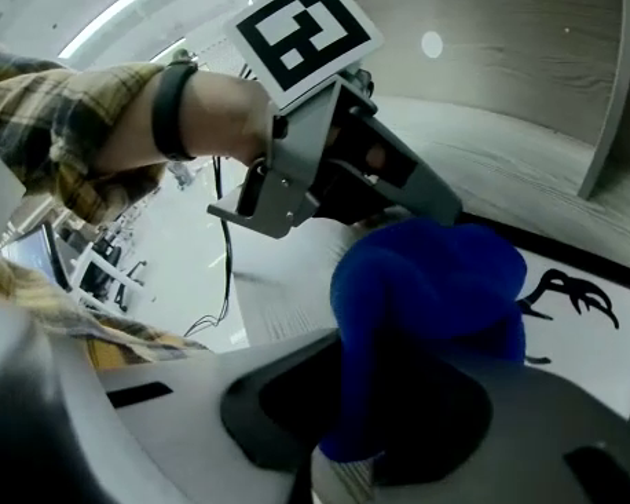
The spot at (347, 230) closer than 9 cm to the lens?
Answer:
no
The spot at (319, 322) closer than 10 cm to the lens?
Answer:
no
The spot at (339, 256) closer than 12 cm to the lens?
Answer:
no
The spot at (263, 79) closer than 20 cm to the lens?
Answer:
yes
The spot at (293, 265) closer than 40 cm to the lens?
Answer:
yes
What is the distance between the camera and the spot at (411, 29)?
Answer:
8.7 in
